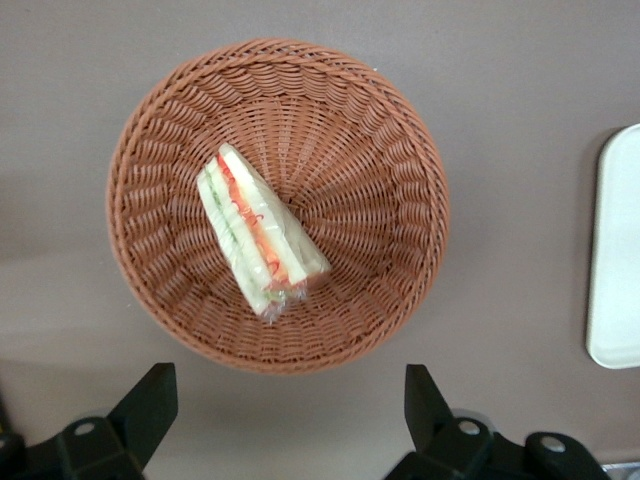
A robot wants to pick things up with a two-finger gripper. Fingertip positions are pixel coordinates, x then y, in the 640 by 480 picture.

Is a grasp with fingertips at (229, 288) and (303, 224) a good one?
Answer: Yes

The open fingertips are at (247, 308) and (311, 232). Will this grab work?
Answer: Yes

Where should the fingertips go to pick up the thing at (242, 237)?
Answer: [[220, 281], [305, 221]]

